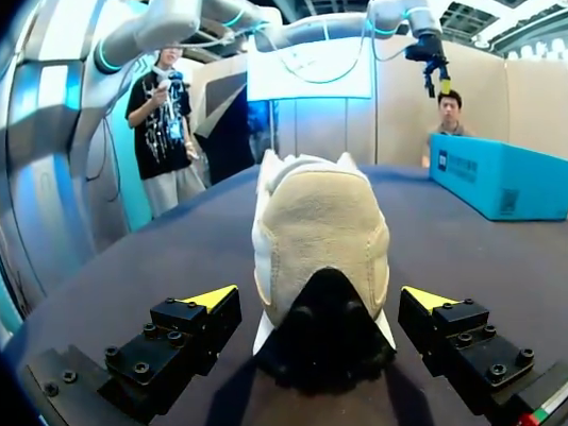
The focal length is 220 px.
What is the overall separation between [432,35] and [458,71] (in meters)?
1.66

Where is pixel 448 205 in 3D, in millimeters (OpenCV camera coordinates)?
(322, -14, 355)

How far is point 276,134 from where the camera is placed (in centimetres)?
205.8

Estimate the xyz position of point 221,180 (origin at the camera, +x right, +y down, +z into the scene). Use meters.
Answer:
(-0.666, -0.342, 2.297)

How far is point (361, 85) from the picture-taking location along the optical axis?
4.971 ft

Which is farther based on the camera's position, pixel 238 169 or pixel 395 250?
pixel 238 169

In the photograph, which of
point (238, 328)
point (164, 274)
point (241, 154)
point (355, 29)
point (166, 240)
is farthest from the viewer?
point (241, 154)

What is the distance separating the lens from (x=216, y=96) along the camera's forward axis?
232.8cm

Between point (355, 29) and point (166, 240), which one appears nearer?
point (166, 240)

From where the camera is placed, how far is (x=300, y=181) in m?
0.09

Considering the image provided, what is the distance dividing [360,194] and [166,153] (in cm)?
131.5

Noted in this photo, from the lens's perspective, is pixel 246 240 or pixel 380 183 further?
pixel 380 183

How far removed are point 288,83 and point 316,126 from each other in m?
0.48

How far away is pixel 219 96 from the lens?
2.31m

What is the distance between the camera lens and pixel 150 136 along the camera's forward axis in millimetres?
1056

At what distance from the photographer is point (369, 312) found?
9.1cm

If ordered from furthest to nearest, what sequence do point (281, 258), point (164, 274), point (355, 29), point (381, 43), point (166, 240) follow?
point (381, 43) > point (355, 29) > point (166, 240) > point (164, 274) > point (281, 258)

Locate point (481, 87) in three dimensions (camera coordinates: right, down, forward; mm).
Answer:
(1769, -1196, 1211)

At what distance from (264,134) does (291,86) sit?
60.8 centimetres

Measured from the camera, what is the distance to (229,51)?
3121mm

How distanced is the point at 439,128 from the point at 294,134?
1.31 metres

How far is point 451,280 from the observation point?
169 mm

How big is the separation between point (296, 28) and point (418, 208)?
65.0 cm
